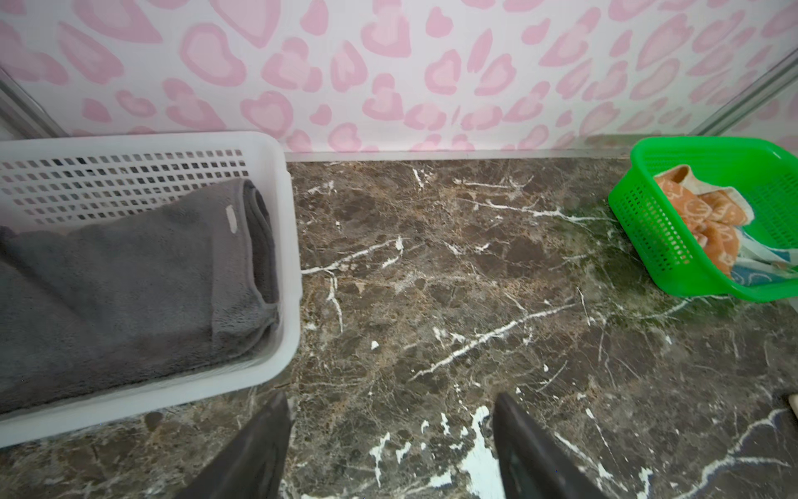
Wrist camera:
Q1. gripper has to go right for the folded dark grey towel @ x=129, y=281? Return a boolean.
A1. False

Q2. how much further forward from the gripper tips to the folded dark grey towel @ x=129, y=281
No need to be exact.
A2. Roughly 0.20 m.

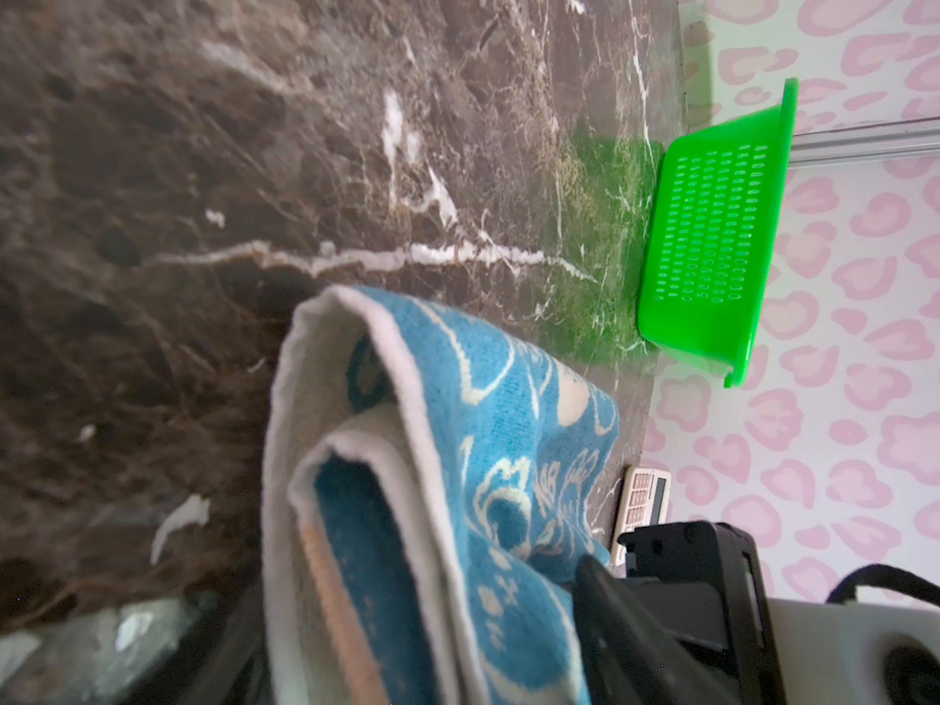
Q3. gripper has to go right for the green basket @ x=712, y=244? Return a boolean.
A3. True

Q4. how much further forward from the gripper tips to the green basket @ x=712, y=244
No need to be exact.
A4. Roughly 0.30 m.

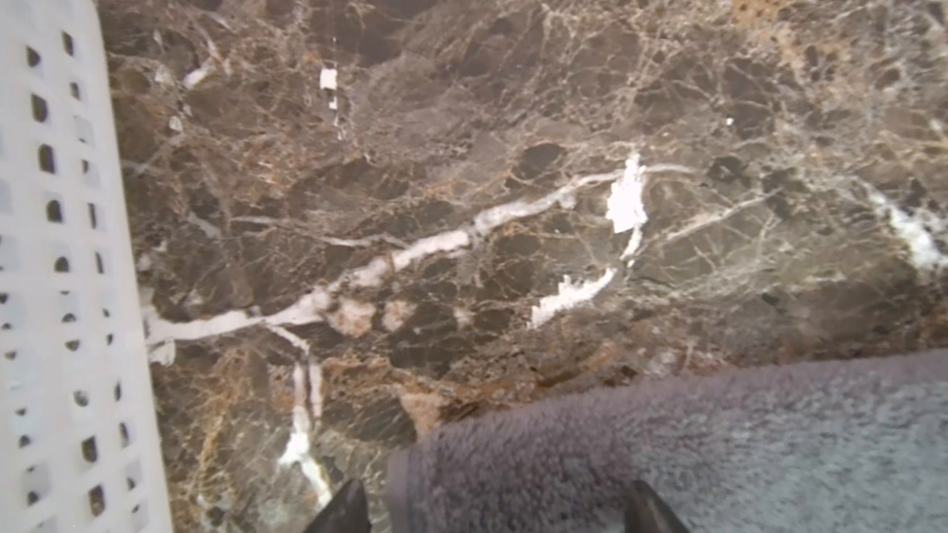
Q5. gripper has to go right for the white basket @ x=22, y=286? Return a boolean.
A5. False

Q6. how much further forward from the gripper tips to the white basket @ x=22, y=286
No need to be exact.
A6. Roughly 0.02 m.

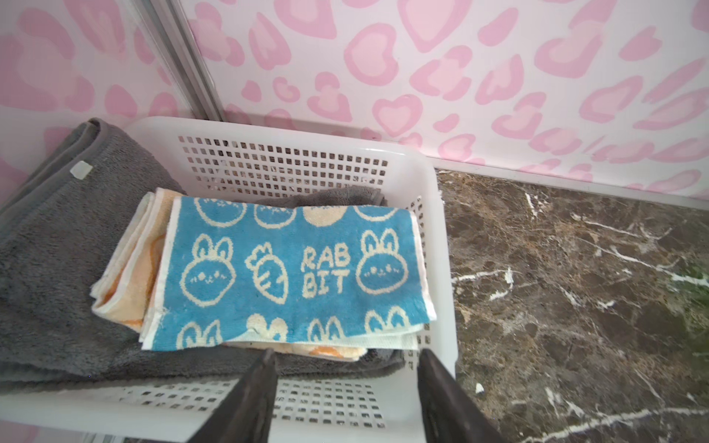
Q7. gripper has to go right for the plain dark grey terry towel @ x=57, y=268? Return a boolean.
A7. False

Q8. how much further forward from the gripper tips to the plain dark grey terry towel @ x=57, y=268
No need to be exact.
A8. Roughly 0.09 m.

